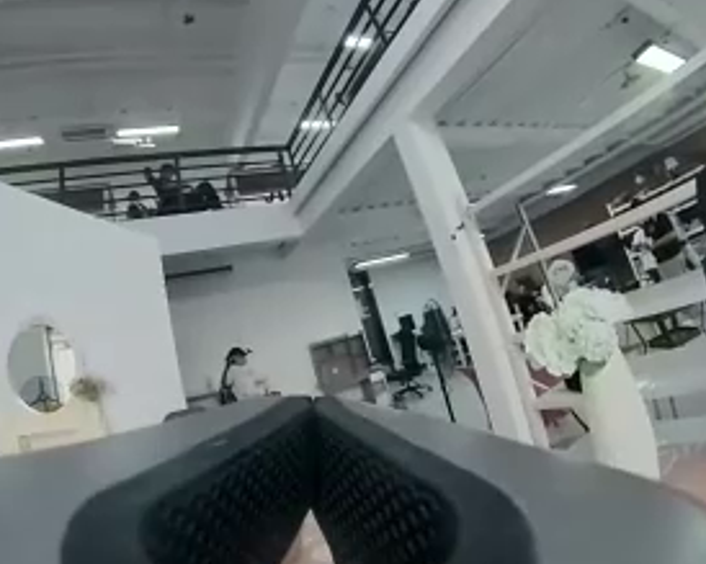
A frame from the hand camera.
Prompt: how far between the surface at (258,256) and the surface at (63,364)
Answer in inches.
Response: around 148.1 in

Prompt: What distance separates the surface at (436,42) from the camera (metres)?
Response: around 2.135 m

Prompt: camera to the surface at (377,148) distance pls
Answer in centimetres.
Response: around 299.8 cm

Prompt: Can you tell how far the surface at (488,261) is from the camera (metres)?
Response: around 2.528 m

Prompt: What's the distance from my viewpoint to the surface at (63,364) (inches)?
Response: around 86.5 in

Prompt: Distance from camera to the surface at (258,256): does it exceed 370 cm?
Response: yes

